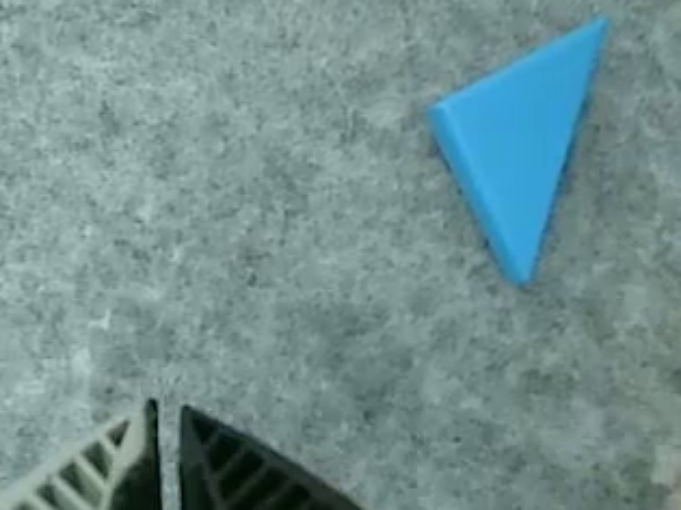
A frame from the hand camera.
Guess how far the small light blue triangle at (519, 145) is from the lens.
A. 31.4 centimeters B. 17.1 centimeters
B
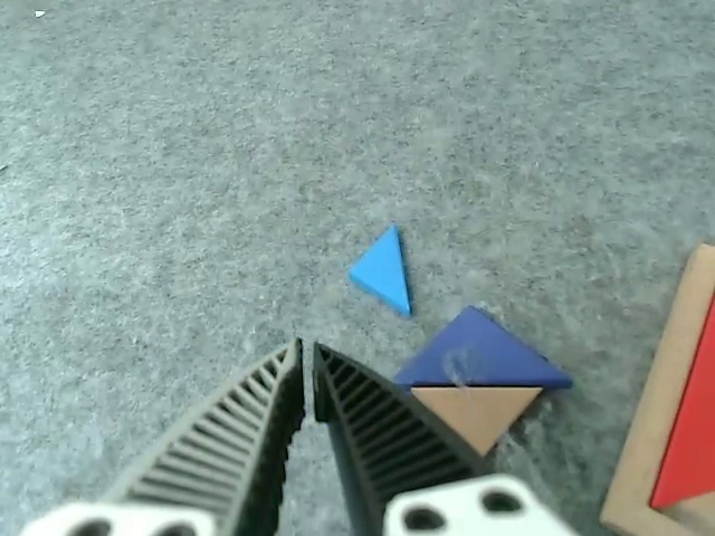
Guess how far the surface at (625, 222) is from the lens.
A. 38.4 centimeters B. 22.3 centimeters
B
